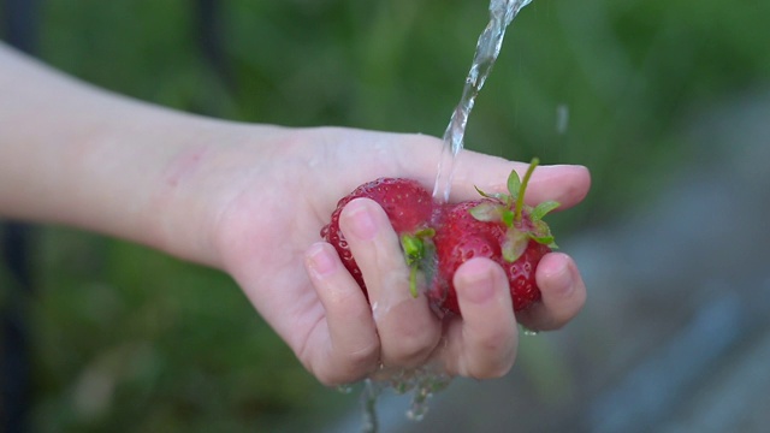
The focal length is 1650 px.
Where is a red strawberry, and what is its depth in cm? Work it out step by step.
Location: (493, 241)
Edge pixels: (428, 292), (551, 201)
Size in the image = √((551 − 428)² + (292 − 201)²) = 153 px
True size ≈ 3.8 cm
Depth = focal length × true size ÷ size in the image = 1650 × 3.8 ÷ 153 = 41.0 cm
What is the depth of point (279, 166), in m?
0.47
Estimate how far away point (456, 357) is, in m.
0.43
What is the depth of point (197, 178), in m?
0.49
